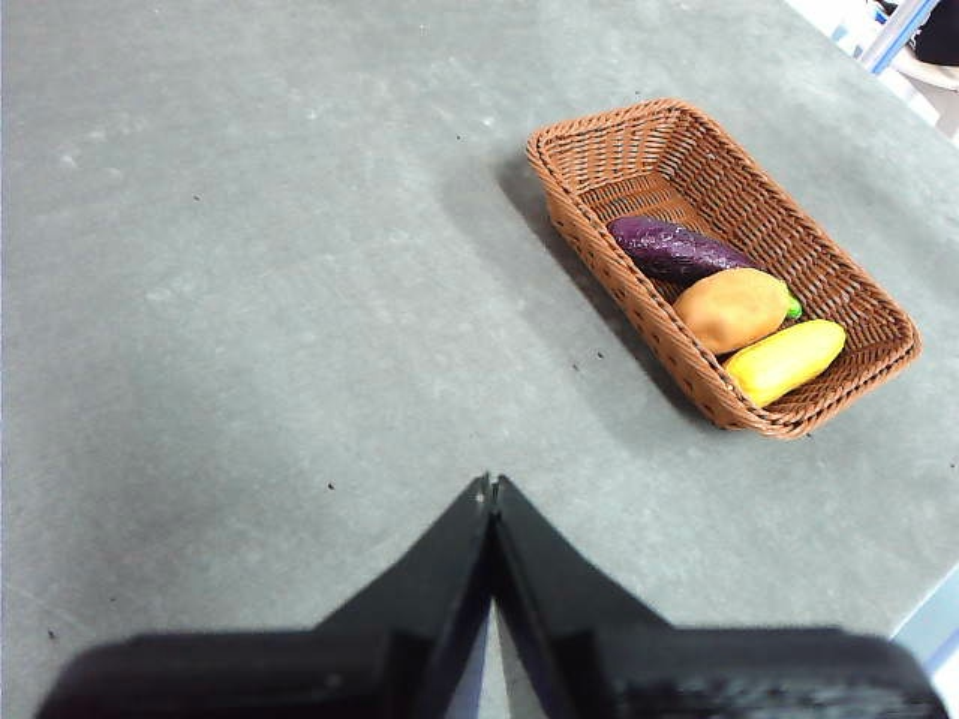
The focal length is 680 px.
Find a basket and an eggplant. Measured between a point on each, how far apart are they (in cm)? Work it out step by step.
Basket: pixel (600, 158), depth: about 57.8 cm
Eggplant: pixel (675, 247), depth: about 51.6 cm
Gap in the image plane: about 9.9 cm
Depth gap = 57.8 - 51.6 = 6.2 cm
Distance = sqrt(gap in the image plane^2 + depth gap^2) = sqrt(9.9^2 + 6.2^2) = 11.7 cm
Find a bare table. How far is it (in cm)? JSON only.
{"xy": [271, 270], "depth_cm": 46.9}
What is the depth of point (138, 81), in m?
0.54
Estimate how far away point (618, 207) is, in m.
0.59
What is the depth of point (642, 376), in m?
0.49
